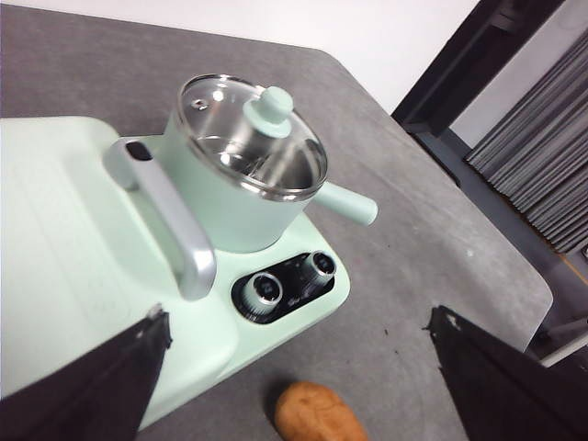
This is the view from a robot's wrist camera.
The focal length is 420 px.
L/R offset to the small mint-green knob from the tips? (Unit: millimetres)
=> 30 to the left
How far left or right of the fingertips is the lid? (Unit: millimetres)
=> 54 to the left
What's the distance to the lid from the camera position? (Unit: millimetres) Number only.
=> 388
What's the tool-frame vertical offset between the gripper's line and the lid? (Unit: millimetres)
=> 16 up
gripper pushed 100 mm where it points... still short of the small mint-green knob?
=> Yes
